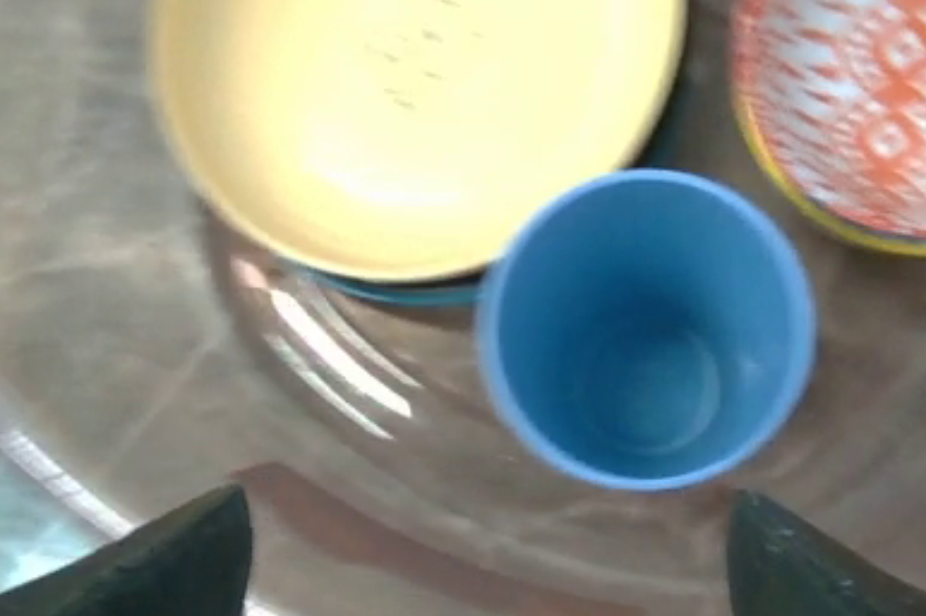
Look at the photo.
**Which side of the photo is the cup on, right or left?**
right

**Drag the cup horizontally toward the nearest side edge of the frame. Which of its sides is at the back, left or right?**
left

